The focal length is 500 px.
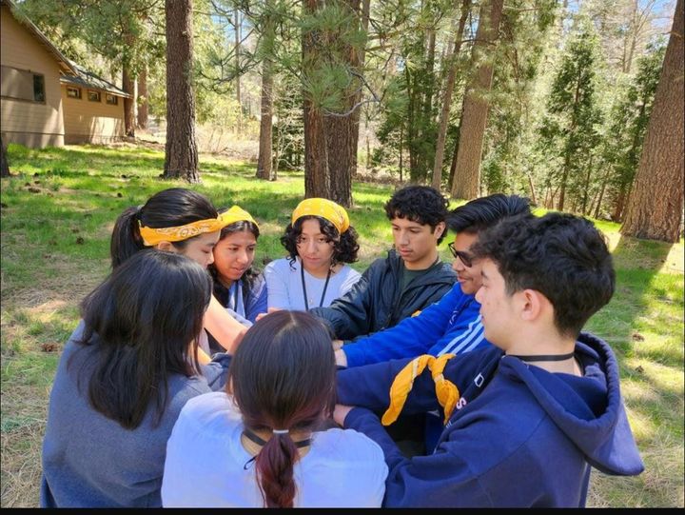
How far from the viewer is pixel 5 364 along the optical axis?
140 inches

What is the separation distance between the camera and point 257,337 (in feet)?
3.75

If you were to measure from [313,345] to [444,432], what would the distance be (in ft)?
1.26

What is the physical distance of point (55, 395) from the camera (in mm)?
1387

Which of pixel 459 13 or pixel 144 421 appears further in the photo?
pixel 459 13

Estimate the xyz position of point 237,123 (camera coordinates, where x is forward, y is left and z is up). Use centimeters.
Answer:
(2561, 542, 692)

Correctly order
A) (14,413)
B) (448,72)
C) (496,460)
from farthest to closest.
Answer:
1. (448,72)
2. (14,413)
3. (496,460)

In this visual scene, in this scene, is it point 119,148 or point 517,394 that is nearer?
point 517,394

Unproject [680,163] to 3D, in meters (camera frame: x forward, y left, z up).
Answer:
(8.20, -5.59, 1.56)

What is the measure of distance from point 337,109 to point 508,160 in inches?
655

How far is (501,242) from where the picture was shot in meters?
1.29

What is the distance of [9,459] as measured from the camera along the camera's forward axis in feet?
8.82

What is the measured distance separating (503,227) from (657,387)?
3545 millimetres

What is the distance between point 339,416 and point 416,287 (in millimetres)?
901

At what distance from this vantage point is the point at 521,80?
15.7 metres

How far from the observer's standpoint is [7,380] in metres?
3.36

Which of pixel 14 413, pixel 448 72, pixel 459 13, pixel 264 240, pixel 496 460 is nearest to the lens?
pixel 496 460

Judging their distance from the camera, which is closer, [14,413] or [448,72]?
[14,413]

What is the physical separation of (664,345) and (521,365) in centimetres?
453

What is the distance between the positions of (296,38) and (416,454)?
3.26 metres

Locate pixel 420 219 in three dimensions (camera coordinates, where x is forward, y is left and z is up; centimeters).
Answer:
(224, -35, 17)

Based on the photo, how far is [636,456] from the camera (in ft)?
3.82

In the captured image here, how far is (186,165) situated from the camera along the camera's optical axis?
1056 cm
